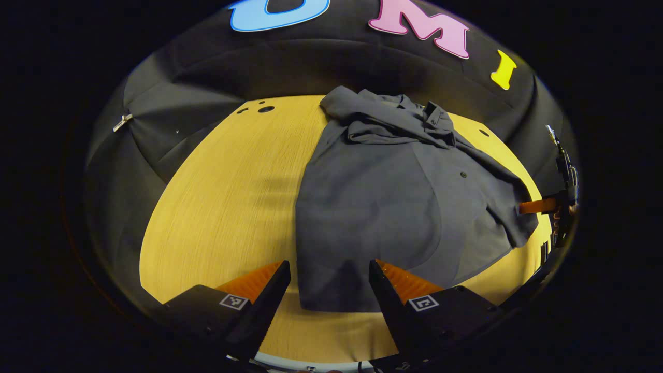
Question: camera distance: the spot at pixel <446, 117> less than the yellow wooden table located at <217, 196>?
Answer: No.

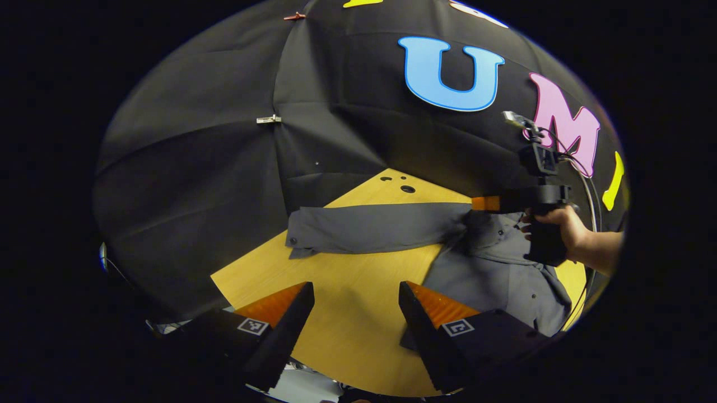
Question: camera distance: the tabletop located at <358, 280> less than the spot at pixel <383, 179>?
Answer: Yes.

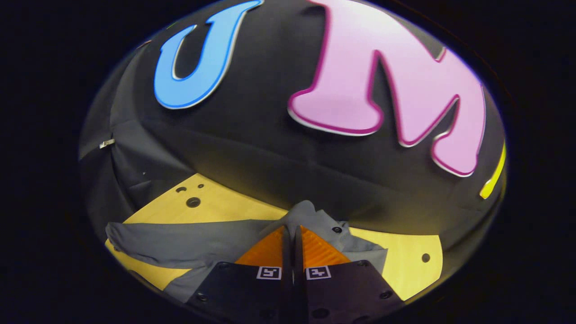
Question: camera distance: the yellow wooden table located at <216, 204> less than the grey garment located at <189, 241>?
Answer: No.

